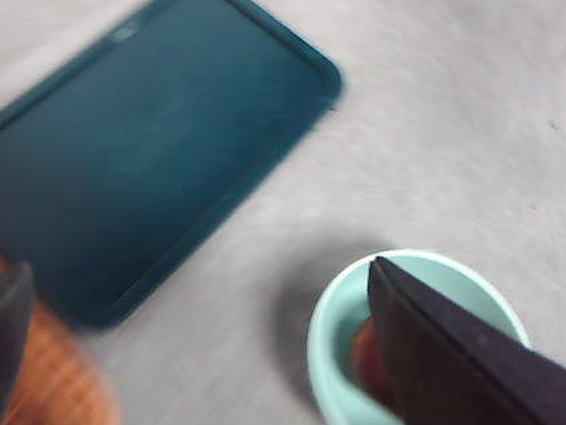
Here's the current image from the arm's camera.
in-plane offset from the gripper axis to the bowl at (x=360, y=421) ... 9.0 cm to the right, 20.9 cm down.
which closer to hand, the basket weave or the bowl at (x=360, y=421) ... The basket weave.
